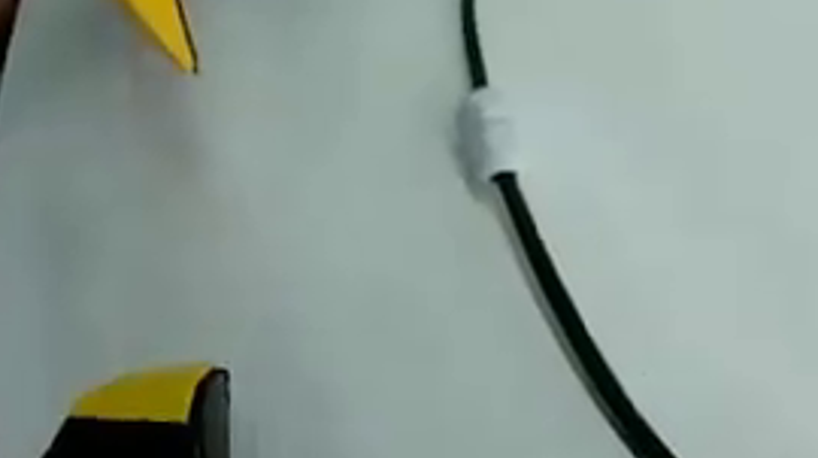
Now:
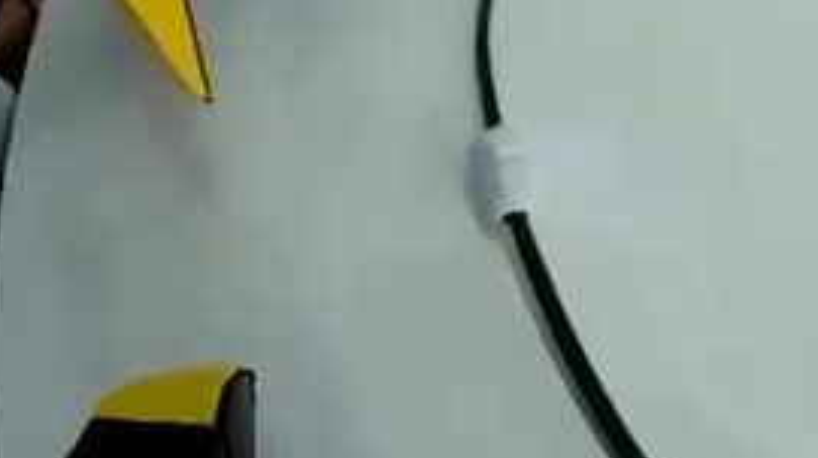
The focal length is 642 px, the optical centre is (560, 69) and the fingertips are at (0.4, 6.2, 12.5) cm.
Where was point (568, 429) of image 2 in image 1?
[564, 394]
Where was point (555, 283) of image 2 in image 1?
[546, 243]
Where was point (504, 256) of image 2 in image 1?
[493, 216]
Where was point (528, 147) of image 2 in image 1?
[515, 108]
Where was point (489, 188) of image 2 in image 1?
[477, 149]
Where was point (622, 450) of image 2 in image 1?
[624, 418]
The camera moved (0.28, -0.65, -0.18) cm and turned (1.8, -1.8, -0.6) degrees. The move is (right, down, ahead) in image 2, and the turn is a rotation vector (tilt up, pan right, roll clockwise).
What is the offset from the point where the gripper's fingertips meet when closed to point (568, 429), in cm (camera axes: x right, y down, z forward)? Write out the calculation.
Same point in image 1: (564, 394)
Lens distortion: too large to triangulate
Estimated depth: about 16.0 cm
Right of the camera: about 0.2 cm
Down from the camera: about 10.1 cm
Offset = (right, down, depth) - fingertips = (0.2, 10.1, 16.0) - (0.4, 6.2, 12.5) = (-0.2, 3.9, 3.5) cm
Between the fingers? no
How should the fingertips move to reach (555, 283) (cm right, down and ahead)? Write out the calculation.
Same point in image 1: (546, 243)
Lens distortion: too large to triangulate
Estimated depth: about 19.6 cm
Right of the camera: about -0.1 cm
Down from the camera: about 6.8 cm
Offset = (right, down, depth) - fingertips = (-0.1, 6.8, 19.6) - (0.4, 6.2, 12.5) = (-0.5, 0.6, 7.1) cm
Between the fingers? no
